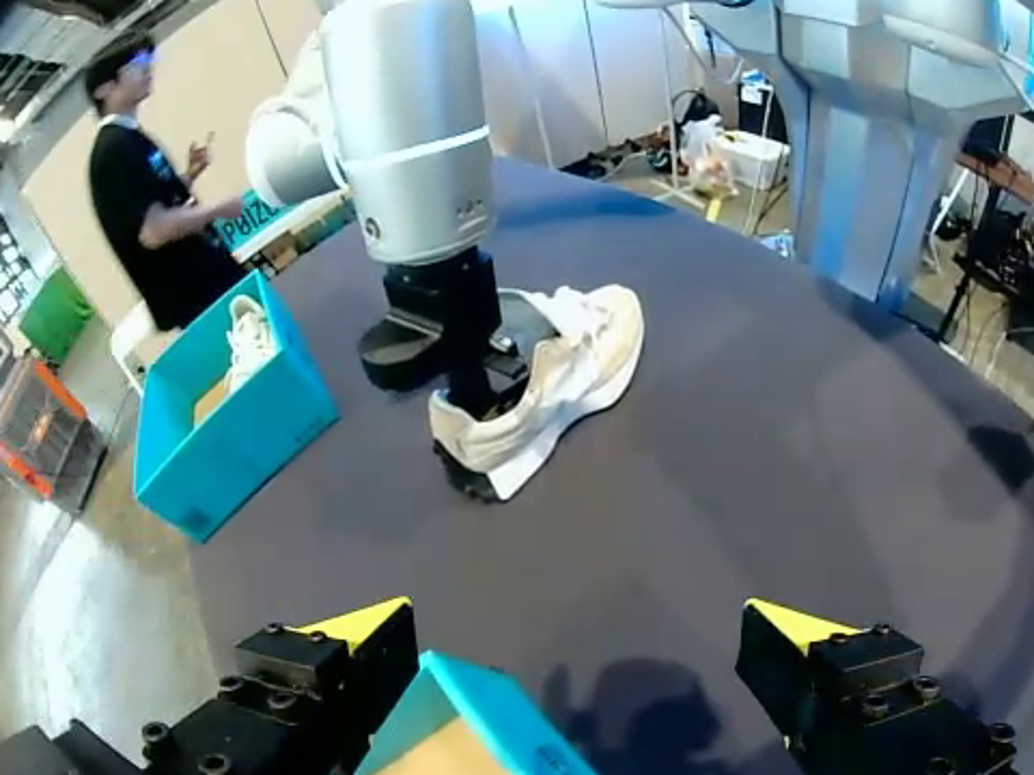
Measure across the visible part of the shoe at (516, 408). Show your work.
True size ~ 27.9 cm
Opposite edges: (456, 484), (613, 287)
Apparent size = sqrt((613 - 456)**2 + (484 - 287)**2) = 252 px
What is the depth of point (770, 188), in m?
2.116
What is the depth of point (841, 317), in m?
0.520
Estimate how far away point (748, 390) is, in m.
0.480
